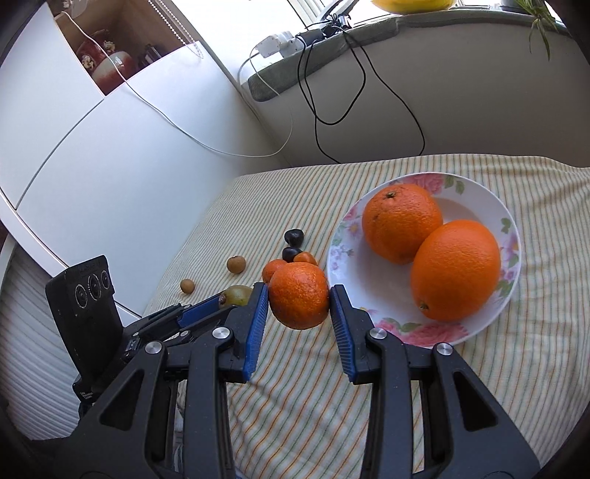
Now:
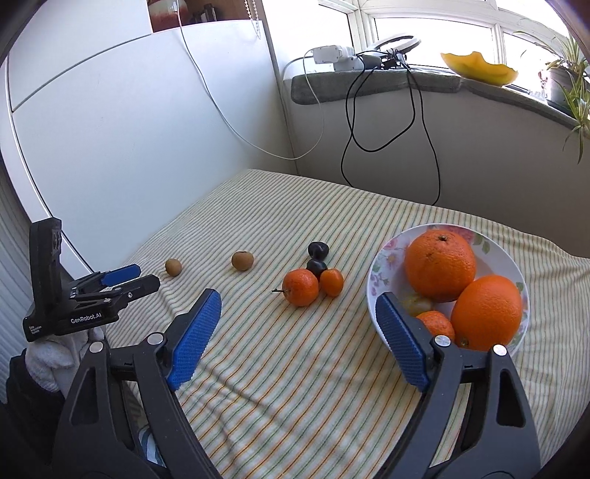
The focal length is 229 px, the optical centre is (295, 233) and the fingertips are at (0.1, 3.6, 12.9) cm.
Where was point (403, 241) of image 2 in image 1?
[363, 207]
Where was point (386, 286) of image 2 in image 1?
[350, 257]
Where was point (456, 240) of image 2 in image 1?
[407, 192]
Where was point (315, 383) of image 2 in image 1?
[299, 360]
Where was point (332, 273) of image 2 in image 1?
[302, 256]
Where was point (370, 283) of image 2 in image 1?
[330, 259]
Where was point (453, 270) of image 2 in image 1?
[403, 227]
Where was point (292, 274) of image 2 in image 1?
[267, 267]
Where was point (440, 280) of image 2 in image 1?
[392, 242]
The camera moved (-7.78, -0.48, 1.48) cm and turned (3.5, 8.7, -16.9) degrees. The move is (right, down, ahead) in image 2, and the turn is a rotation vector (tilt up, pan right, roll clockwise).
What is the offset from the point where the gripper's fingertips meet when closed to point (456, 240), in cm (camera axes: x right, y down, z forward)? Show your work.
In image 1: (407, 192)
Lens distortion: too large to triangulate
Depth ≈ 17.0 cm
Right of the camera ≈ 14.7 cm
Down from the camera ≈ 0.6 cm
From the fingertips = (right, down, depth) − fingertips = (14.7, 0.6, 17.0) − (0.1, 3.6, 12.9) = (14.6, -3.0, 4.1) cm
Is that point where the fingertips would close? no
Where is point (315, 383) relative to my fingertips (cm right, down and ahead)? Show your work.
In image 1: (299, 360)
Lens distortion: too large to triangulate
Depth ≈ 16.4 cm
Right of the camera ≈ 1.7 cm
Down from the camera ≈ 12.8 cm
From the fingertips = (right, down, depth) − fingertips = (1.7, 12.8, 16.4) − (0.1, 3.6, 12.9) = (1.6, 9.2, 3.5) cm
Is that point where the fingertips would close? no
